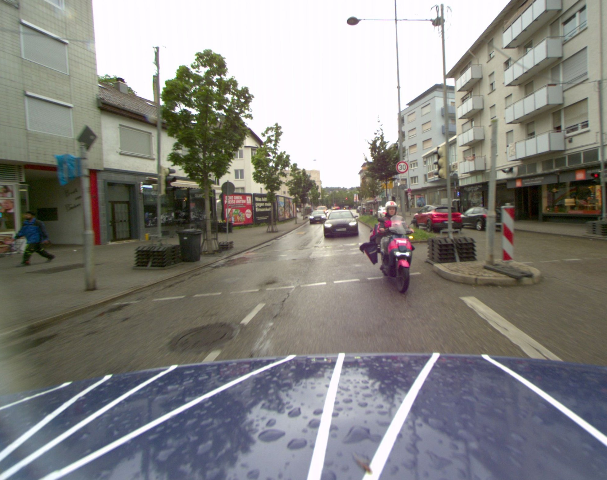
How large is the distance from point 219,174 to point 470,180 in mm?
25546

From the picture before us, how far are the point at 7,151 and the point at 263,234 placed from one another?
1184 cm

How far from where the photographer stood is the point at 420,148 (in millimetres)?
43442

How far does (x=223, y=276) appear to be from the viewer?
8.23m

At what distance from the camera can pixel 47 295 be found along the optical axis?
705 cm

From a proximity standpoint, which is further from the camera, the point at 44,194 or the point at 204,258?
the point at 44,194

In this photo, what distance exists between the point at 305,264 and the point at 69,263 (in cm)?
820

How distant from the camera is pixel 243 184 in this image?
59084 millimetres

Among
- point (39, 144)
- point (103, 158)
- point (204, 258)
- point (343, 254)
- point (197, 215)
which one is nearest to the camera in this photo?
point (343, 254)

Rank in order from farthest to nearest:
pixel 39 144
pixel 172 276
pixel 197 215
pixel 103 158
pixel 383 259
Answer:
1. pixel 197 215
2. pixel 103 158
3. pixel 39 144
4. pixel 172 276
5. pixel 383 259

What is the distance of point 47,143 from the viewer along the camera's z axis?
12804mm

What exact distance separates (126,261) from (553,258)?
1393cm

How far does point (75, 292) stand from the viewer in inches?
282

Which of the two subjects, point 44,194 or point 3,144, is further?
point 44,194

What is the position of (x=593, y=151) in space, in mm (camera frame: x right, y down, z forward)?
(15972, -4775, 12866)

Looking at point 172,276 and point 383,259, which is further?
point 172,276

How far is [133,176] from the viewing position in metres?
16.3

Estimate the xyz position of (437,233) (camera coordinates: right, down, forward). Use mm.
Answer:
(7109, -345, 13816)

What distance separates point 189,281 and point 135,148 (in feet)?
40.0

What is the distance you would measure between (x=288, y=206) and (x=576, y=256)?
29806 millimetres

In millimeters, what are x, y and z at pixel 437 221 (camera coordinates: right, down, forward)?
(7000, -942, 13601)

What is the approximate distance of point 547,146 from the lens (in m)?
14.6

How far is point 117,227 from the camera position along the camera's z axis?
16.1m
